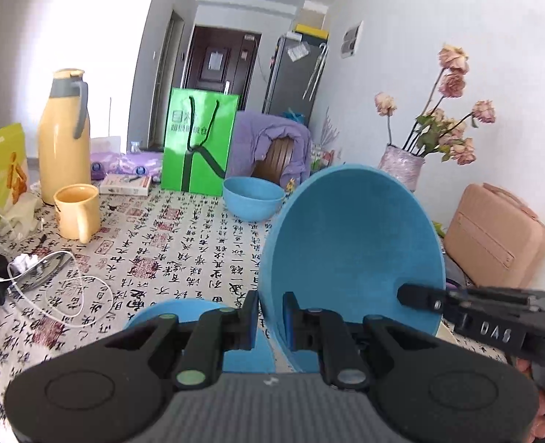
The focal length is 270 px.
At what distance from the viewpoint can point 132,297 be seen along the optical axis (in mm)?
340

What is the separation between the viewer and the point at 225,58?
13.606 ft

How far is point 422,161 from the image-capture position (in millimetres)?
688

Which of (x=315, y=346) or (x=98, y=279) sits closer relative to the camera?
(x=315, y=346)

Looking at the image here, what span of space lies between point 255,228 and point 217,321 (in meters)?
0.52

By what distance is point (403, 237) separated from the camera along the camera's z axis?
7.67 inches

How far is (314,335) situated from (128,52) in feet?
9.89

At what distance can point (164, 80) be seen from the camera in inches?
137.98

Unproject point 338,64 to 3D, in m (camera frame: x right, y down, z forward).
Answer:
(0.640, -1.531, 2.300)

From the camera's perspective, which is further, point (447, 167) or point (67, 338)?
point (447, 167)

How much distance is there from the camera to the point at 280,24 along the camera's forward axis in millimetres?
3857

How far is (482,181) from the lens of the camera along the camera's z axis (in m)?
0.74

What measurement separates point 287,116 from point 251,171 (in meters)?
1.69

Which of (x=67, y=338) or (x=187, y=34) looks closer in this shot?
(x=67, y=338)

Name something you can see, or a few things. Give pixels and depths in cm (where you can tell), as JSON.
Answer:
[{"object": "patterned tablecloth", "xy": [187, 257], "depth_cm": 45.7}, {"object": "smaller blue bowl", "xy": [253, 198]}, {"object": "pink case", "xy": [496, 235], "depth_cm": 51.0}, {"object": "white cable", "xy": [111, 298]}, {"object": "yellow mug", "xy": [78, 211], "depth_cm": 38.0}, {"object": "yellow thermos", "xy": [64, 140], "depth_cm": 44.6}]

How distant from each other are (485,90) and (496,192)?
1.532 ft

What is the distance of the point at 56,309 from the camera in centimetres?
27.3

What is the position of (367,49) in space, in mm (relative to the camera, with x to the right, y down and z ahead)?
(727, -1322, 1717)
